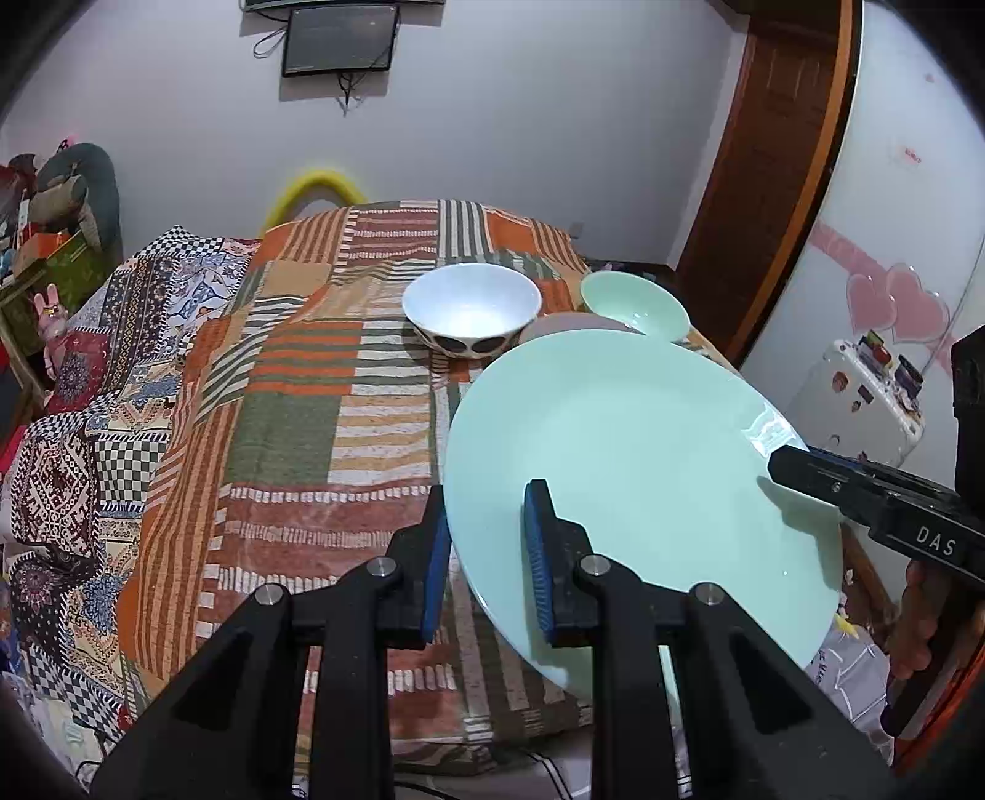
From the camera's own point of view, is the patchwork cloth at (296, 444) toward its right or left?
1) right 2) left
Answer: 2
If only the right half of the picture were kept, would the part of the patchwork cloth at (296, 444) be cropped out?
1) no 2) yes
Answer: 2
